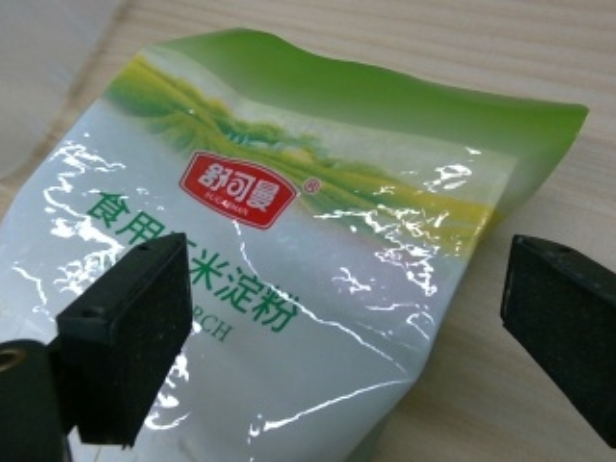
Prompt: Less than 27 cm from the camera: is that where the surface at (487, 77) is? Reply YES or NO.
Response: YES.

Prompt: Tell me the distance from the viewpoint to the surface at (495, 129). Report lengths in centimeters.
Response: 11.4

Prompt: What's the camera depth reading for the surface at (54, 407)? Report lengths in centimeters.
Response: 5.0

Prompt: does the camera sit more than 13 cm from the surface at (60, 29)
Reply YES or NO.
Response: YES.

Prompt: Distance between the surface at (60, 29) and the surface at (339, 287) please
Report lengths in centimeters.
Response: 19.6

